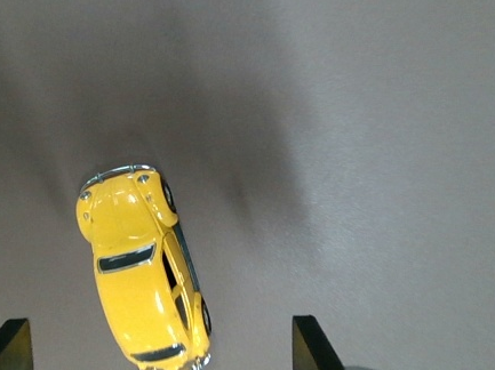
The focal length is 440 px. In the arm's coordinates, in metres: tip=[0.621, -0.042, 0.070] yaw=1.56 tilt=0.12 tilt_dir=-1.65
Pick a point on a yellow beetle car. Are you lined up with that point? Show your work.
Yellow beetle car: pixel (156, 311)
Going straight down, the gripper lands at: (183, 269)
Gap right in the picture ≈ -0.012 m
Gap up in the picture ≈ -0.014 m
Picture right, in the arm's axes = (cos(yaw), sin(yaw)) = (cos(1.56), sin(1.56)) = (0.011, 1.000)
Picture up, in the arm's axes = (-sin(yaw), cos(yaw)) = (-1.000, 0.011)
Move = gap right · picture right + gap up · picture up = -0.012 · (0.011, 1.000) + (-0.014) · (-1.000, 0.011) = (0.014, -0.012) m
Goal = tip + move = (0.621, -0.042) + (0.014, -0.012) = (0.635, -0.054) m
Distance to move = √(0.014² + (-0.012)²) = 0.018 m
Lined up (within 0.02 m)? 0.018 < 0.02, so yes
